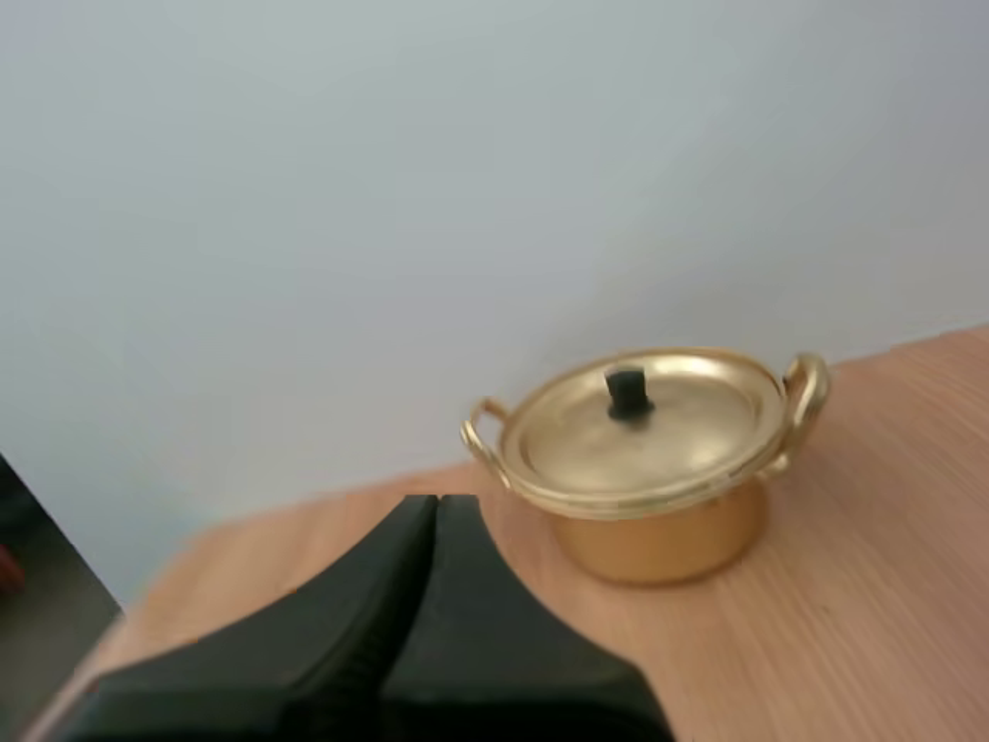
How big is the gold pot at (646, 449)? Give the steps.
Real size ≈ 16.3 cm
Opposite edges: (486, 465), (788, 465)
Apparent size = 788 - 486 = 302 px
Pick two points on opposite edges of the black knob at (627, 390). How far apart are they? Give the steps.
Real size ≈ 2.9 cm
Opposite edges: (624, 370), (633, 418)
Apparent size = √((633 - 624)² + (418 - 370)²) = 49 px
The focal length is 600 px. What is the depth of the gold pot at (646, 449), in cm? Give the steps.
Depth = focal length × real size / apparent size = 600 × 16.3 / 302 = 32.4 cm
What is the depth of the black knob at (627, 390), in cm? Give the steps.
Depth = focal length × real size / apparent size = 600 × 2.9 / 49 = 35.5 cm
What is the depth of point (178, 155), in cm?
42.8
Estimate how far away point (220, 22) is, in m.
0.396
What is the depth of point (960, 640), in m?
0.252
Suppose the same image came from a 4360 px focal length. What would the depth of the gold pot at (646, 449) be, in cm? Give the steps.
Depth = focal length × real size / apparent size = 4360 × 16.3 / 302 = 235.3 cm
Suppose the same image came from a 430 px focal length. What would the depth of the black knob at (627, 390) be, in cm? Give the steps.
Depth = focal length × real size / apparent size = 430 × 2.9 / 49 = 25.4 cm
